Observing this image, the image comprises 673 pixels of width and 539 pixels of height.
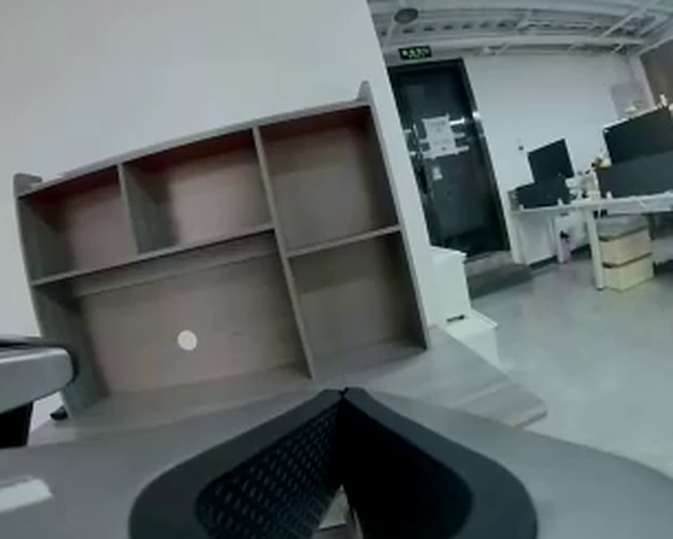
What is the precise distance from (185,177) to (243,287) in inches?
12.12

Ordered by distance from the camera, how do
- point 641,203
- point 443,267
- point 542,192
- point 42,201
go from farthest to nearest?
point 542,192
point 641,203
point 443,267
point 42,201

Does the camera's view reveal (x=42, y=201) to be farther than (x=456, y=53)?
No

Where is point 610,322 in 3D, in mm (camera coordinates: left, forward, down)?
(-1842, 1871, 399)

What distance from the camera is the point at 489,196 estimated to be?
362.2 cm

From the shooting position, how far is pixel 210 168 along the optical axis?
77.0cm

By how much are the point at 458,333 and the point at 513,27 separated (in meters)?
4.011

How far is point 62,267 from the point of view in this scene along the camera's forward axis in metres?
0.759

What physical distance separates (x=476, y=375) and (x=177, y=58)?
3.367 ft

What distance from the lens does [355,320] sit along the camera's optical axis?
2.716 ft

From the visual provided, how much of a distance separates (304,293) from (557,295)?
9.020ft

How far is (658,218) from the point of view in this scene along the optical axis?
9.665 feet

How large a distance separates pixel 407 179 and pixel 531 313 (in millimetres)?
2258

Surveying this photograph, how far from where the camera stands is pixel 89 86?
0.738 metres

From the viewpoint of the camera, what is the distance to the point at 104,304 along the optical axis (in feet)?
2.567

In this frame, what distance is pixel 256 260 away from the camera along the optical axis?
792 millimetres

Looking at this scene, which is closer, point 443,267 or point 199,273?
point 199,273

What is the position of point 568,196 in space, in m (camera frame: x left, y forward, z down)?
(-2.132, 2.626, -0.631)

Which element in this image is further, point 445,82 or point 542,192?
point 445,82

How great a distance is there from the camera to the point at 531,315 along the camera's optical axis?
244.9 centimetres

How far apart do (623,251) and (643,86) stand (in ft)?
12.130

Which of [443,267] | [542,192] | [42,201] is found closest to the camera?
[42,201]

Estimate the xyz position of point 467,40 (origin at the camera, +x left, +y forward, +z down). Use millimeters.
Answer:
(-1471, 3078, -2554)
